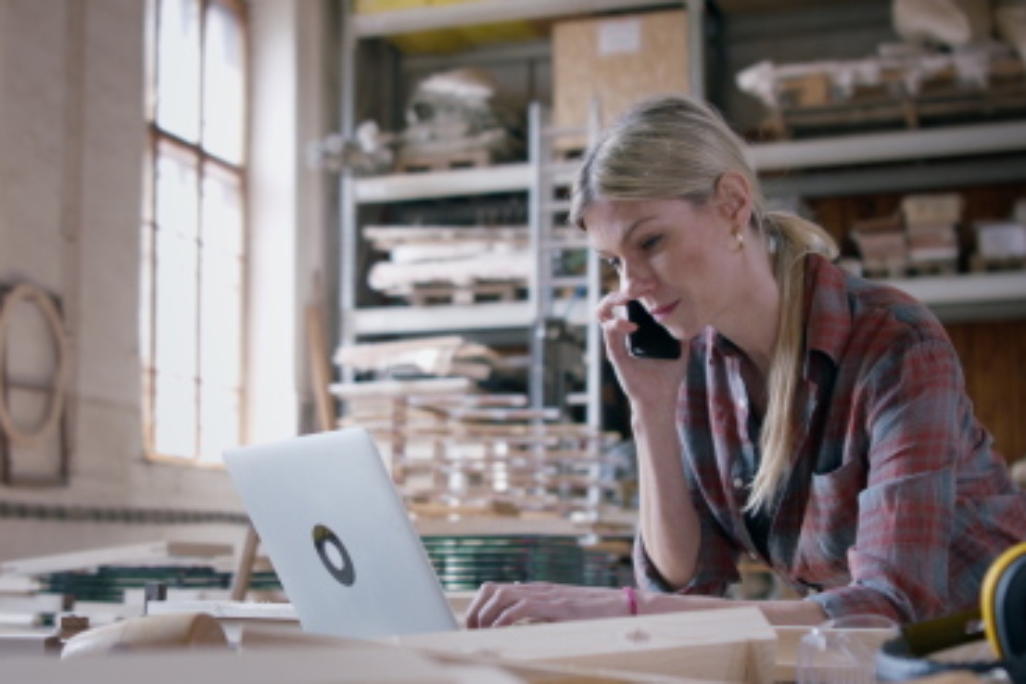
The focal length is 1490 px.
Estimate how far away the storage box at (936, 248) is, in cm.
928.1
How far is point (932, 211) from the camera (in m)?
9.312
